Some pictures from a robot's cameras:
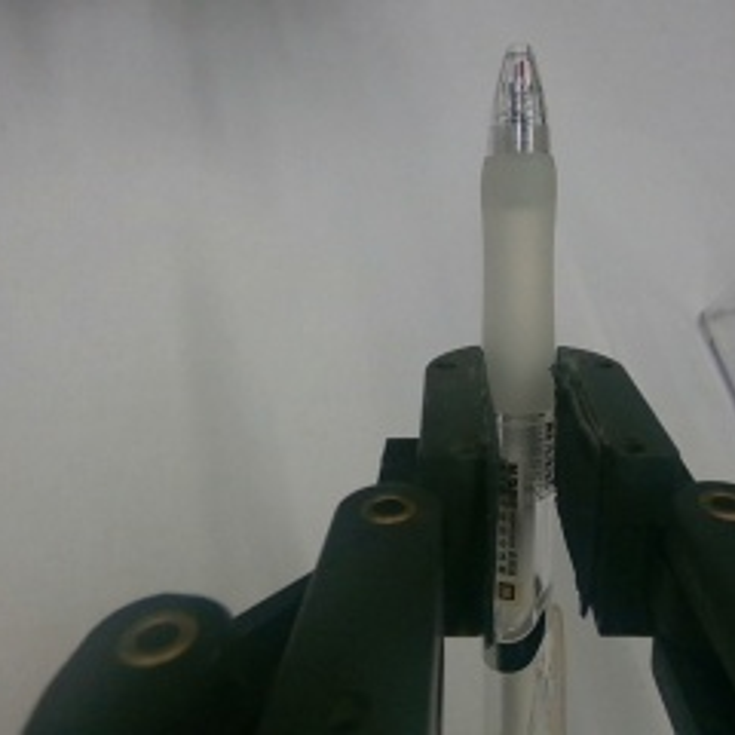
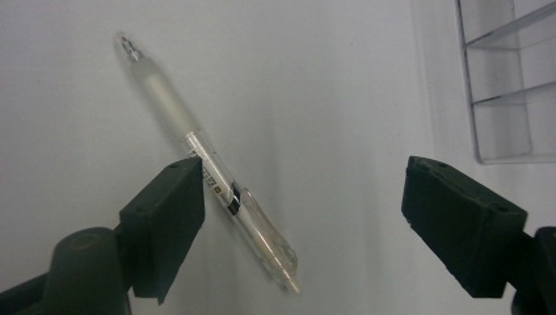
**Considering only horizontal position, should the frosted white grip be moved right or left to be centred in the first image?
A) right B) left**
B

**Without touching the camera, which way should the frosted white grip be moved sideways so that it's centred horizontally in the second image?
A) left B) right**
B

